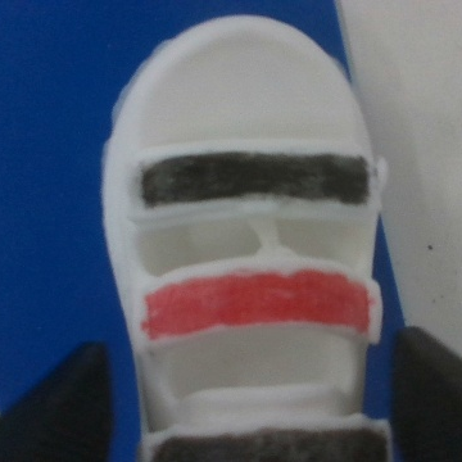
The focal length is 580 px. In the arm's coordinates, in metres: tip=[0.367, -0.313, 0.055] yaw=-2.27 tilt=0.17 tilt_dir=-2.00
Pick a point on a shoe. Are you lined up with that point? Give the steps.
Shoe: pixel (247, 257)
Spot straight below the gripper: (259, 382)
Gap right in the image ≈ -0.003 m
Gap up in the image ≈ 0.028 m
Image right, in the arm's axes = (cos(yaw), sin(yaw)) = (cos(-2.27), sin(-2.27)) = (-0.644, -0.765)
Image up, in the arm's axes = (-sin(yaw), cos(yaw)) = (0.765, -0.644)
Move = gap right × image right + gap up × image up = -0.003 × (-0.644, -0.765) + 0.028 × (0.765, -0.644) = (0.023, -0.016) m
Target = tip + move = (0.367, -0.313) + (0.023, -0.016) = (0.390, -0.329) m
Distance to move = √(0.023² + (-0.016)²) = 0.028 m
Lined up (within 0.02 m)? 0.028 ≥ 0.02, so no
